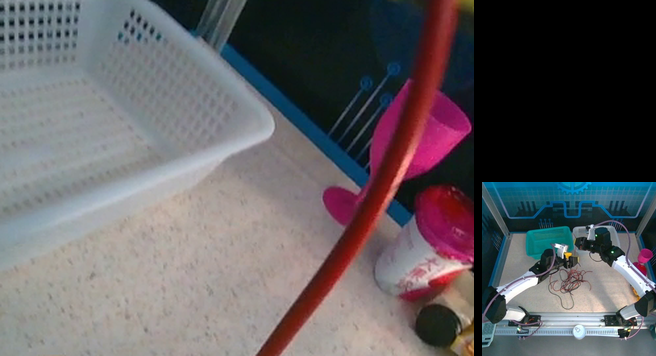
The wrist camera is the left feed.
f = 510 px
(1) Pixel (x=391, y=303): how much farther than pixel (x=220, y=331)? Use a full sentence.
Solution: Relative to the camera, pixel (x=391, y=303) is deeper than pixel (x=220, y=331) by 4.7 inches.
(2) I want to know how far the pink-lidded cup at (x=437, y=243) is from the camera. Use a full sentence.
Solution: The pink-lidded cup at (x=437, y=243) appears at a camera distance of 18.7 inches.
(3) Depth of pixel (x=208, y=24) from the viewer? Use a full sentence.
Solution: From the lens, pixel (x=208, y=24) is about 31.8 inches away.
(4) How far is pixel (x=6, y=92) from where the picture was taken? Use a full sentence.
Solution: The camera depth at pixel (x=6, y=92) is 19.6 inches.
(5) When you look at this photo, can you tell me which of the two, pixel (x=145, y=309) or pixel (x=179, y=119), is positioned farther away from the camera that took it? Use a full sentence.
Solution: Between pixel (x=145, y=309) and pixel (x=179, y=119), the one lying at greater depth is pixel (x=179, y=119).
